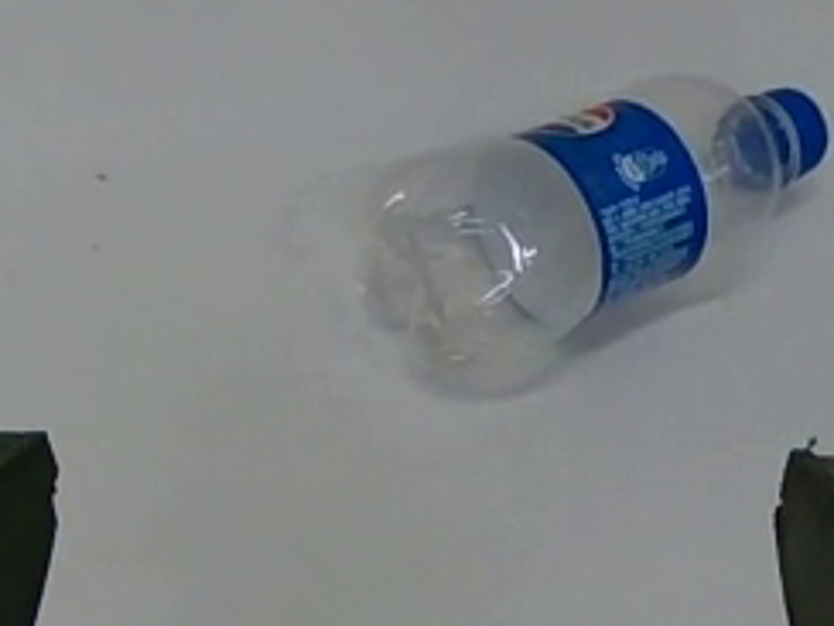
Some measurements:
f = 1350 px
Q: If this photo were placed immediately to the right of another photo, would the blue cap located at column 791, row 111 be closer to the join than to this photo's outer edge?
A: no
Q: Sweeping your gaze from the left side of the picture, which of the blue cap located at column 791, row 111 or the bottle located at column 504, row 244 would you notice later?
A: the blue cap
Q: Would the blue cap located at column 791, row 111 have a bigger row number than the bottle located at column 504, row 244 in an image array where row 0 is the top?
A: no
Q: With image rows numbered from the top starting at zero, is the row number of the bottle located at column 504, row 244 larger than that of the blue cap located at column 791, row 111?
A: yes
